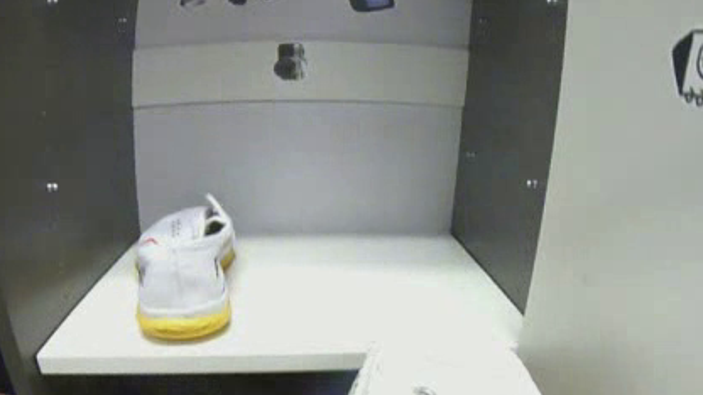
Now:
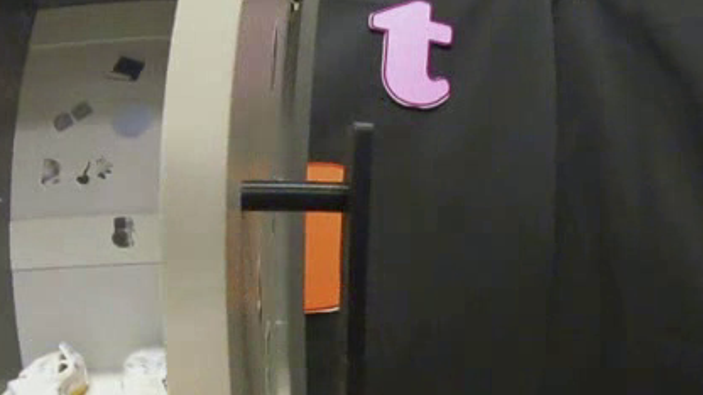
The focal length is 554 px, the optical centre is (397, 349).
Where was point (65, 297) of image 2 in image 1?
[205, 141]
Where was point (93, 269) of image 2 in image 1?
[247, 105]
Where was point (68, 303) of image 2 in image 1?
[209, 147]
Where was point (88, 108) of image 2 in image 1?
out of view
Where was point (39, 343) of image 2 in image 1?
[167, 199]
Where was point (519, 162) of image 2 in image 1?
out of view
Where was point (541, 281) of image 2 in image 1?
out of view
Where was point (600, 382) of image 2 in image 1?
out of view
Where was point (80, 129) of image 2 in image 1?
out of view
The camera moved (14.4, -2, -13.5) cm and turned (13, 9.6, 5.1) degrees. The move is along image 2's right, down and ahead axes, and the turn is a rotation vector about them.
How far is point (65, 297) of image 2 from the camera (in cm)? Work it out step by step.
In image 1: (205, 141)
Lens distortion: too large to triangulate
Depth ≈ 62.8 cm
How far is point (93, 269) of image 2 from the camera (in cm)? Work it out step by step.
In image 1: (247, 105)
Lens distortion: too large to triangulate
Depth ≈ 63.3 cm
